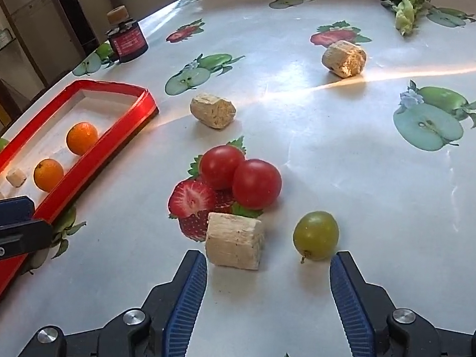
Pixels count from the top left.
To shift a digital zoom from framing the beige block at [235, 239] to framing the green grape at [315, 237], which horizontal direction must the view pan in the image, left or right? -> right
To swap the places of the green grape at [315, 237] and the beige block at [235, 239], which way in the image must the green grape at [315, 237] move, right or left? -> left
